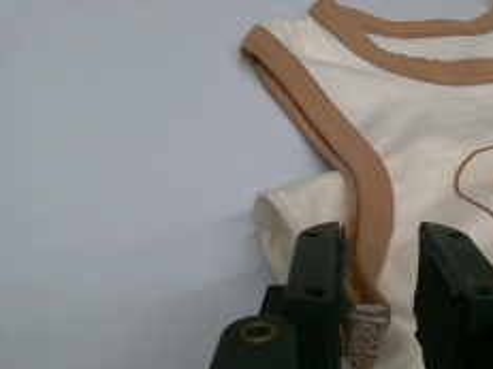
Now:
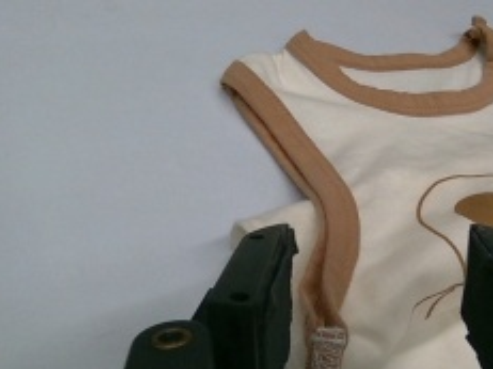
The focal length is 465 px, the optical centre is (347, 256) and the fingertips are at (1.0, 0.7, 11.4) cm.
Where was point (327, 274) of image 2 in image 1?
[362, 248]
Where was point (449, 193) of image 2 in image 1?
[489, 163]
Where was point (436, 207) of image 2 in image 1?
[475, 179]
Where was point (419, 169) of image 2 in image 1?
[455, 139]
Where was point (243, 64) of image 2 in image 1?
[265, 29]
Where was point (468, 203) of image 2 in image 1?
out of view
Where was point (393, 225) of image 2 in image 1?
[430, 197]
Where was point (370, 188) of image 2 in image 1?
[403, 159]
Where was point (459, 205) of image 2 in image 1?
out of view
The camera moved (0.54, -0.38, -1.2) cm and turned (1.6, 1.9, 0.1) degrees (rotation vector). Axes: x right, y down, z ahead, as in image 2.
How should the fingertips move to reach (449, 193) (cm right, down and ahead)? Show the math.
Same point in image 1: (489, 163)
Lens distortion: small
With the camera's turn undone = (489, 163) rotated by (-1.6, -1.9, -0.1) degrees = (471, 177)
Parallax in x = 471 - 449 = 22 px
Pixels from centre = 471 - 347 = 124 px
Depth = (focal length · move right - pixels from centre · move ahead) / parallax = (465 · 0.54 - 124 · (-1.2)) / 22 = (251.1 - (-148.8)) / 22 = 399.9 / 22 = 18.2 cm
Right of the camera = (x - centre x) · depth / focal length = (449 - 347) · 18.2 / 465 = 4.0 cm
Down from the camera = (y - centre y) · depth / focal length = (193 - 256) · 18.2 / 465 = -2.5 cm
From the fingertips = (right, down, depth) - fingertips = (4.0, -2.5, 18.2) - (1.0, 0.7, 11.4) = (3.0, -3.2, 6.8) cm
If I closed now, would that point be between the fingertips? no
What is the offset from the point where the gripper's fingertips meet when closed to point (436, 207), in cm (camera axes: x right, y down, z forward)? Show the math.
Same point in image 1: (475, 179)
Lens distortion: small
With the camera's turn undone = (475, 179) rotated by (-1.6, -1.9, -0.1) degrees = (458, 193)
Parallax in x = 458 - 436 = 22 px
Pixels from centre = 458 - 347 = 111 px
Depth = (focal length · move right - pixels from centre · move ahead) / parallax = (465 · 0.54 - 111 · (-1.2)) / 22 = (251.1 - (-133.2)) / 22 = 384.3 / 22 = 17.5 cm
Right of the camera = (x - centre x) · depth / focal length = (436 - 347) · 17.5 / 465 = 3.3 cm
Down from the camera = (y - centre y) · depth / focal length = (207 - 256) · 17.5 / 465 = -1.8 cm
From the fingertips = (right, down, depth) - fingertips = (3.3, -1.8, 17.5) - (1.0, 0.7, 11.4) = (2.3, -2.5, 6.1) cm
If I closed now, would that point be between the fingertips? no
